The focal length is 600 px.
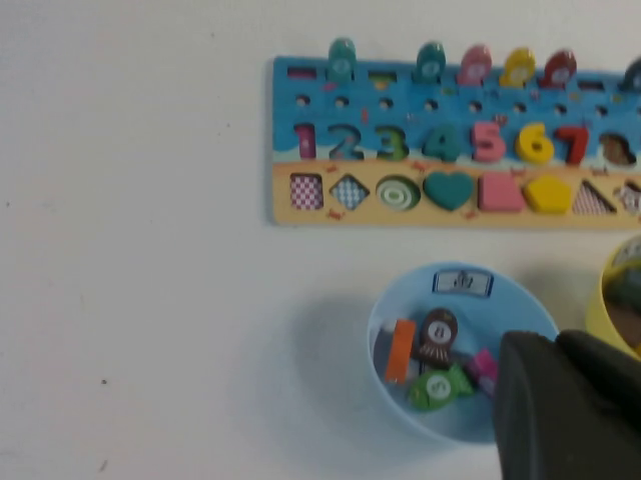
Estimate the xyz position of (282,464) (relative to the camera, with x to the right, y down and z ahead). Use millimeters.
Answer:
(-19, 129, 362)

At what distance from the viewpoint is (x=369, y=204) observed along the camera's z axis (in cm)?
45.4

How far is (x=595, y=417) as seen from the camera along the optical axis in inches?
3.09

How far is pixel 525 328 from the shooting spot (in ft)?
1.280

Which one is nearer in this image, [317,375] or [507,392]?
[507,392]

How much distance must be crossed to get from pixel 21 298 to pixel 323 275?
196 mm

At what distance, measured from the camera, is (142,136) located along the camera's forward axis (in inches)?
18.14

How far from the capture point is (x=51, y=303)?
392mm

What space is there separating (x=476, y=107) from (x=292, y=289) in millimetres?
247

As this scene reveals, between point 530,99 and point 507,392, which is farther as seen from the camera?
point 530,99

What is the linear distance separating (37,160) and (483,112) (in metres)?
0.359

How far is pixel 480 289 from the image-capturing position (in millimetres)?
397

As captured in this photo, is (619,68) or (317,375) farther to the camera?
(619,68)

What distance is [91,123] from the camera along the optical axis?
0.461 metres

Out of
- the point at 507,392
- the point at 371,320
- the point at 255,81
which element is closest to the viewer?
the point at 507,392

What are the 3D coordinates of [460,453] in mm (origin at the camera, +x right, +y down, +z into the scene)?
(90, 127, 377)

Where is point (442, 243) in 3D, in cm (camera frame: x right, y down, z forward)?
(9.6, -0.3, 45.6)

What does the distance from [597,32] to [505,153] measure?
0.207 meters

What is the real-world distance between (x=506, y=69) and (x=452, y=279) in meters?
0.243

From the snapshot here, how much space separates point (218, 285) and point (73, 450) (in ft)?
0.431

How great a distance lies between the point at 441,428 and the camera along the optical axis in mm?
380

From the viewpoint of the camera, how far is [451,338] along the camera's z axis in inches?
15.54

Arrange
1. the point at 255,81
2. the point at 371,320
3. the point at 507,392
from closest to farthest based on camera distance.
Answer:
the point at 507,392 → the point at 371,320 → the point at 255,81
